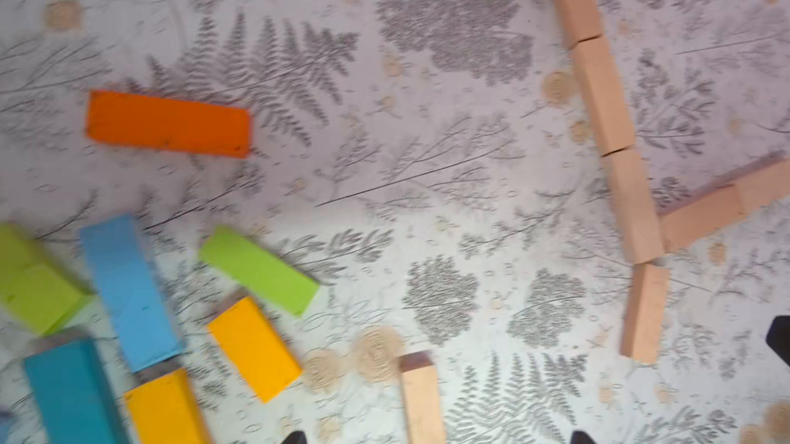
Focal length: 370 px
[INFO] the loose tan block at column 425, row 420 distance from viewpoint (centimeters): 26.2
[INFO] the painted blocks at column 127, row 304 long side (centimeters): 8.6
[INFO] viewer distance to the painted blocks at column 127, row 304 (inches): 8.8
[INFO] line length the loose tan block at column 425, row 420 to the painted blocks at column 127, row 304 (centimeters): 19.9
